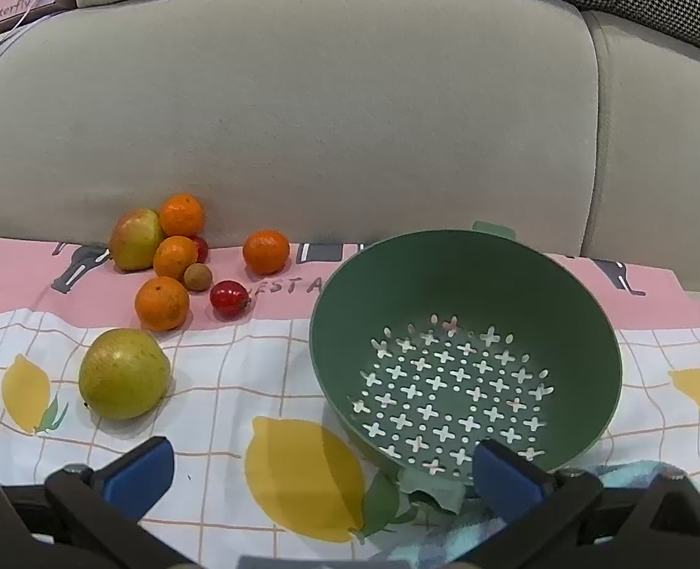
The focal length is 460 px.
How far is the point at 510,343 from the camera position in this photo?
1.136 ft

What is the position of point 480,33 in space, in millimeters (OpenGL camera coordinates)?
(126, 240, -387)

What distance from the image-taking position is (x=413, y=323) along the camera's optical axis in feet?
1.184

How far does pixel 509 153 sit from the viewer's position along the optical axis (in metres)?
0.420

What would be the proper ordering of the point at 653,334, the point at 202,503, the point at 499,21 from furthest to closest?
the point at 499,21
the point at 653,334
the point at 202,503

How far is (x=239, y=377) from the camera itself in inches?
12.86

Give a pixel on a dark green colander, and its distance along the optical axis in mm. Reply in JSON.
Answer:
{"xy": [465, 293], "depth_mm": 349}

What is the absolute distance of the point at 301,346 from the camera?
35.1 cm

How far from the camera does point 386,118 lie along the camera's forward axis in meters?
0.415

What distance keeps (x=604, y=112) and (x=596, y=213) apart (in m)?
0.107

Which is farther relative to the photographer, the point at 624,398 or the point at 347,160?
the point at 347,160

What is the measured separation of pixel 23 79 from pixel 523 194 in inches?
22.32

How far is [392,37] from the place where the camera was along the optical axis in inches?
15.42

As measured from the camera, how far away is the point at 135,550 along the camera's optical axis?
5.7 centimetres

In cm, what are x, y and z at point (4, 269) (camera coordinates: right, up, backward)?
(-39.0, 2.8, -42.7)

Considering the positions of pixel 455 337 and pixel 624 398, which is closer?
pixel 624 398

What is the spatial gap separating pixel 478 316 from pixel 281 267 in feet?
0.589

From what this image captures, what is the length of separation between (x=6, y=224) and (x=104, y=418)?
14.62 inches
